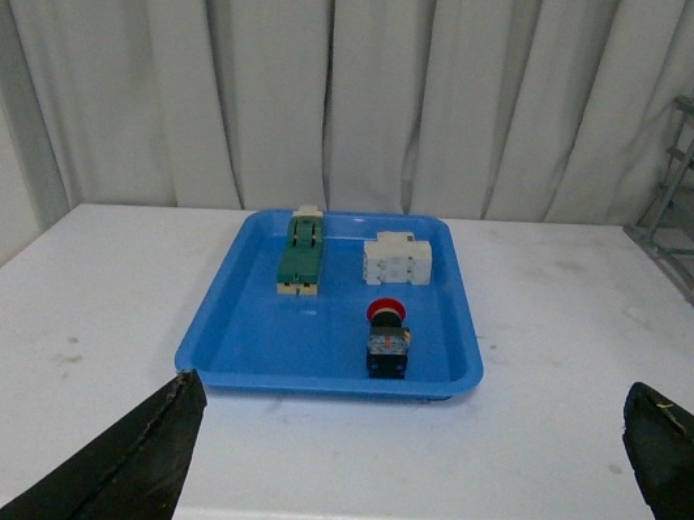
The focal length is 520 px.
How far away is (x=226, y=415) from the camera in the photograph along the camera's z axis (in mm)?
431

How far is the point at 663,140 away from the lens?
2.163 ft

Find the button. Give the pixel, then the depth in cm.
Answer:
[385,336], 47.1 cm

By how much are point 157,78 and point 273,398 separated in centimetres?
43.6

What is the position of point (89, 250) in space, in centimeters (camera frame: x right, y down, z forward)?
(-32.4, -1.1, 66.0)

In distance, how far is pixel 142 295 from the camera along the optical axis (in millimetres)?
578

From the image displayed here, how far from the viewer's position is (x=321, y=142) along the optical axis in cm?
68.8

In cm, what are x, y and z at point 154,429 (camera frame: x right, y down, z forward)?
(-3.0, 2.6, 8.1)

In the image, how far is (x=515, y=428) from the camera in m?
0.423

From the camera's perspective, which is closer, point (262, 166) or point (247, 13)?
point (247, 13)

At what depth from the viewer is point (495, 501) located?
36.4cm

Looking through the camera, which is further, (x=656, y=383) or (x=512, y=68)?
(x=512, y=68)

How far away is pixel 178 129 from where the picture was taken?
685mm

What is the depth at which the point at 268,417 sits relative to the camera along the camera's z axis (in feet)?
1.406

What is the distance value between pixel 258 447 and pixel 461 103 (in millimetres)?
463

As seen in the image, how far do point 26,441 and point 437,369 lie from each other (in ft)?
1.130

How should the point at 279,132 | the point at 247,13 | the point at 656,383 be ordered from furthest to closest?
the point at 279,132 → the point at 247,13 → the point at 656,383

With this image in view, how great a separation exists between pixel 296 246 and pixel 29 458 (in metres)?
0.329
